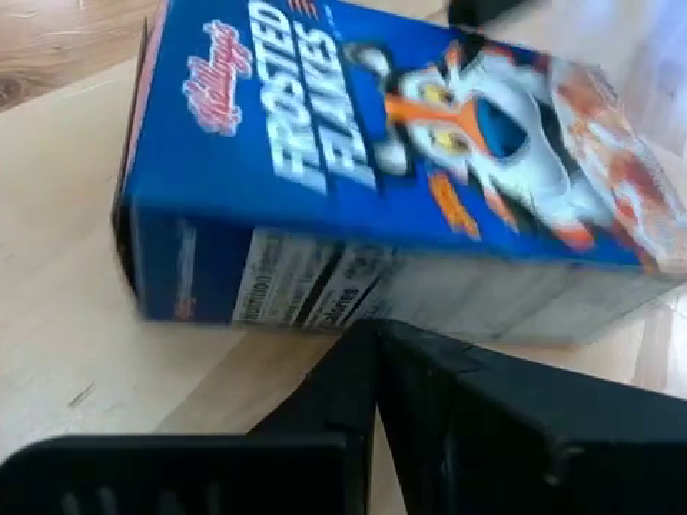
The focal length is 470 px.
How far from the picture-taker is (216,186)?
0.076m

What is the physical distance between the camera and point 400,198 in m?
0.091

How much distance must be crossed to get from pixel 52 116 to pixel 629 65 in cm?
26.4

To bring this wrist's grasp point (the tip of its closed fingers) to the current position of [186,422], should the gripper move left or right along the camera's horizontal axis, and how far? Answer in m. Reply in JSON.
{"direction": "left", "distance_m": 0.037}

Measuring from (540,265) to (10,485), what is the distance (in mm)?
92

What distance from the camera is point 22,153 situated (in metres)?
0.108

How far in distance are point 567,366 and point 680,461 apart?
97 mm

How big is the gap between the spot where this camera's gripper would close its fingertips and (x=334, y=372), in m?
0.035

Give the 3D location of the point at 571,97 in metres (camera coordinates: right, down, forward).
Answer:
(0.066, -0.046, 0.136)

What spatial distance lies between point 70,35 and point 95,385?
106 mm

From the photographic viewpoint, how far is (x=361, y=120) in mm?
100

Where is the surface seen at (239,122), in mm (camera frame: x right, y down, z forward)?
(-20, -26, 87)

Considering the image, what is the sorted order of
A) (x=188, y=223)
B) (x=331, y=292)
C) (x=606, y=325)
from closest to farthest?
1. (x=188, y=223)
2. (x=331, y=292)
3. (x=606, y=325)

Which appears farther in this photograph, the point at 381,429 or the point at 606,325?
the point at 606,325

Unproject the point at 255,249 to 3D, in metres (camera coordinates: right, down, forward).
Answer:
(-0.016, -0.001, 0.081)

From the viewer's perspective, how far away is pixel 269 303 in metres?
0.096

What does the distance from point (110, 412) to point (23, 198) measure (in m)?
0.054

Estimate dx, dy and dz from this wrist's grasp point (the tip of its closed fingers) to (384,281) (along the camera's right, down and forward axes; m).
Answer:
(0.002, -0.015, -0.015)

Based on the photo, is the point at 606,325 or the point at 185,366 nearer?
the point at 185,366

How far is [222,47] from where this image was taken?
0.322 ft

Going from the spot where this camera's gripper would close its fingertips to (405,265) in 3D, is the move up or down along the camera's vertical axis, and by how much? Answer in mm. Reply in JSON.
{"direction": "up", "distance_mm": 19}

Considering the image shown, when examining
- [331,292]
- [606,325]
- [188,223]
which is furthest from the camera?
[606,325]

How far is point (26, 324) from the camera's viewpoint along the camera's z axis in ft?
0.293

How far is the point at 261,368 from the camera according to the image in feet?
0.325

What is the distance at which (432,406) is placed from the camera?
0.065 m

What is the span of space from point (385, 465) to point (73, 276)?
77 millimetres

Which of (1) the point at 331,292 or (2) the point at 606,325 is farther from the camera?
(2) the point at 606,325
